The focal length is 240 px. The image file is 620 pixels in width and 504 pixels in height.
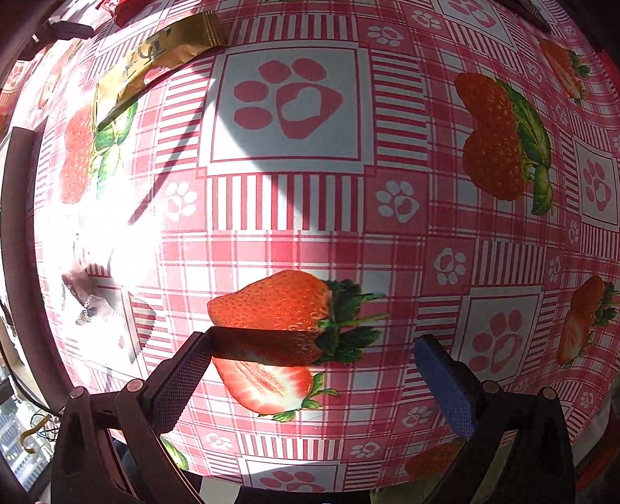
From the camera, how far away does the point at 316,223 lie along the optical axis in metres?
0.115

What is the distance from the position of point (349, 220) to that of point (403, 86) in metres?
0.082

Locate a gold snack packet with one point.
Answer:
[161,60]

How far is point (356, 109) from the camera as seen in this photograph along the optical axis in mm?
104

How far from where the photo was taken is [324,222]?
0.376ft

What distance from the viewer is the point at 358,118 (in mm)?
105

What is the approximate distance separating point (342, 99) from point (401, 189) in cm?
5.4

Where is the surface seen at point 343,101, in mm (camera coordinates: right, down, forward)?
(16, -75, 104)

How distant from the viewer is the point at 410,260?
116 millimetres

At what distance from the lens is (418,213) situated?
0.367ft

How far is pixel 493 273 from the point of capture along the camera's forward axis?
0.114 metres

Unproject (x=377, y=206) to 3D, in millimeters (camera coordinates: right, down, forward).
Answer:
(32, -22, 112)

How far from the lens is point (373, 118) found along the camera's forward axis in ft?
0.344
